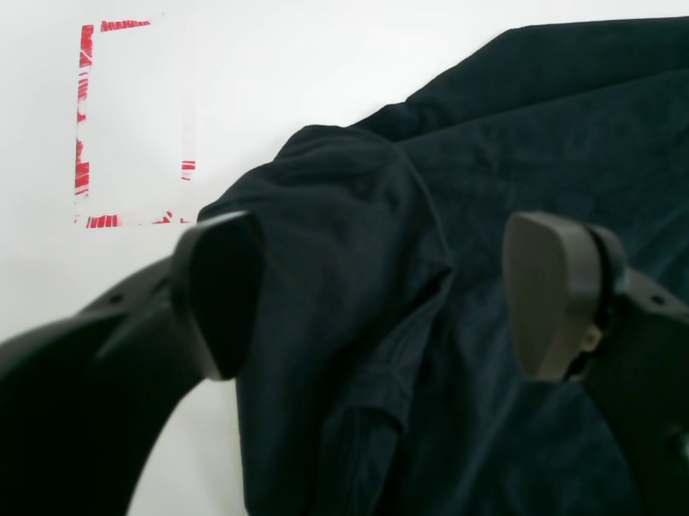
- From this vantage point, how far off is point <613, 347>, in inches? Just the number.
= 2.7
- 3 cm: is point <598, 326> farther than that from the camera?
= yes
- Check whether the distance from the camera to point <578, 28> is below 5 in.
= no
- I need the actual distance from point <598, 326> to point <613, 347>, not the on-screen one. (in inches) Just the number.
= 0.2
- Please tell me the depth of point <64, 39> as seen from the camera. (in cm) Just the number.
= 32.7
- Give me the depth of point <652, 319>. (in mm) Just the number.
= 60
